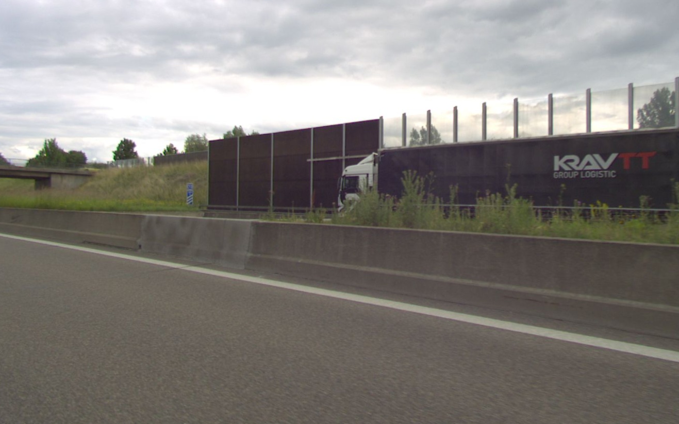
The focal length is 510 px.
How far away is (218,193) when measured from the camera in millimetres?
49051

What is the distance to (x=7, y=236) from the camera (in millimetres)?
19669

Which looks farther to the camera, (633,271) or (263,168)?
(263,168)

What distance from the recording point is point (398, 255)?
7.51m

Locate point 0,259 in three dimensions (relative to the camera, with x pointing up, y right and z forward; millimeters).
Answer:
(-1061, -7903, 12658)

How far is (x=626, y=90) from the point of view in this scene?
2393 centimetres

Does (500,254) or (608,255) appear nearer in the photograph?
(608,255)

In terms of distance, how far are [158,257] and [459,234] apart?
8.21 m

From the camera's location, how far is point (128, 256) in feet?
41.6

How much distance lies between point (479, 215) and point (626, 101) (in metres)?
19.4

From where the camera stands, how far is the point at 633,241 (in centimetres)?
616

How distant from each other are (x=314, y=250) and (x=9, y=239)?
14.1m

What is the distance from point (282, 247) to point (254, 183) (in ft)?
120

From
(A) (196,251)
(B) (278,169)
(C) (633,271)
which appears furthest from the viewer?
(B) (278,169)

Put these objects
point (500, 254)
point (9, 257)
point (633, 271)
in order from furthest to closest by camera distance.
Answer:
point (9, 257), point (500, 254), point (633, 271)

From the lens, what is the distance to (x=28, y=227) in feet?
65.2

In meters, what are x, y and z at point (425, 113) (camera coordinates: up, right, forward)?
(6.14, 5.51, 32.31)

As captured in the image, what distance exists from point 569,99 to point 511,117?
3.17 metres

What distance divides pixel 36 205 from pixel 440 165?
52.9 feet

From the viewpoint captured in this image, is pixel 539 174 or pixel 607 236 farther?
pixel 539 174

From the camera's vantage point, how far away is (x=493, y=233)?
6946 millimetres

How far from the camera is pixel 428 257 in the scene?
7109 mm

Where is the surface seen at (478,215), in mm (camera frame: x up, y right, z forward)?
(-53, 2420, 8826)
